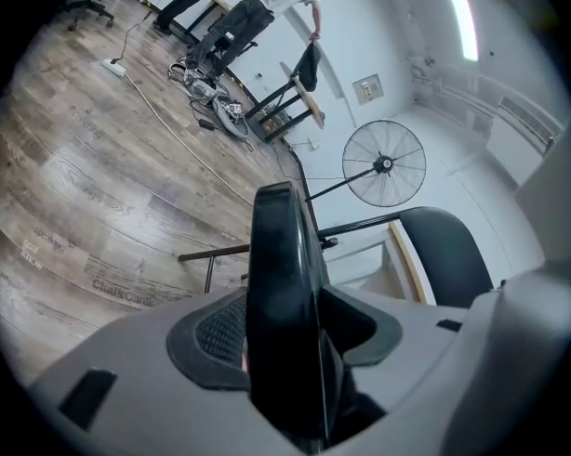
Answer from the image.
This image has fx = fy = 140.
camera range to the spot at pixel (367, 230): 1589 millimetres
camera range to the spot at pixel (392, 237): 564 millimetres
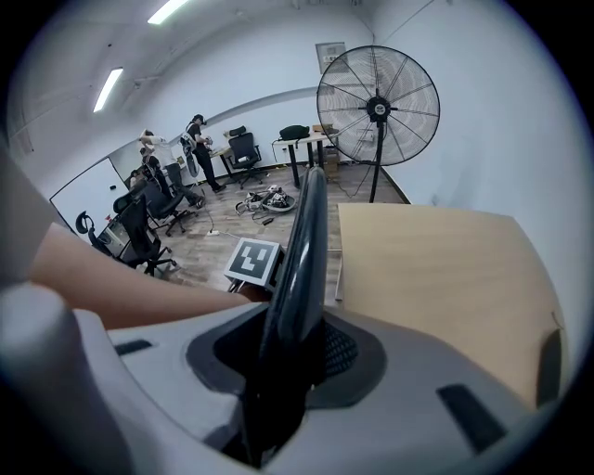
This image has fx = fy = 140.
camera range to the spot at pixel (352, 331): 67 millimetres
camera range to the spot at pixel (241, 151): 2584 millimetres
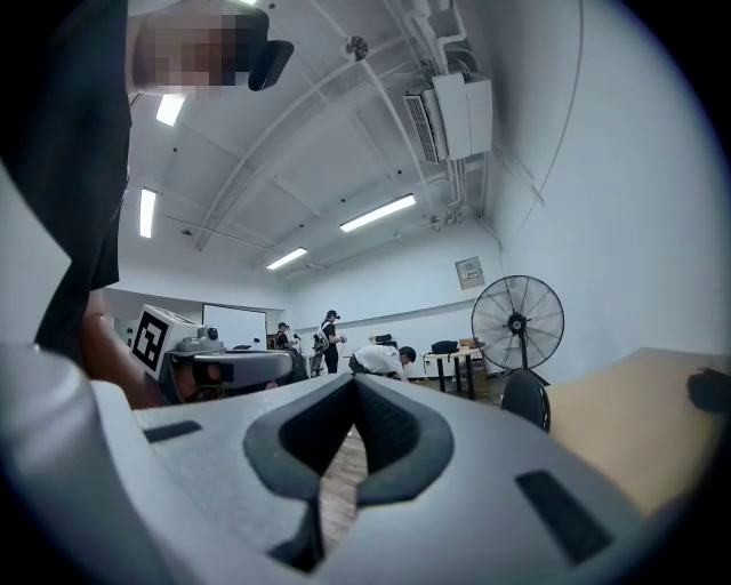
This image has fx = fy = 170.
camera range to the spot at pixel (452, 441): 52 millimetres
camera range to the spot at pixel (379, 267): 3992 millimetres
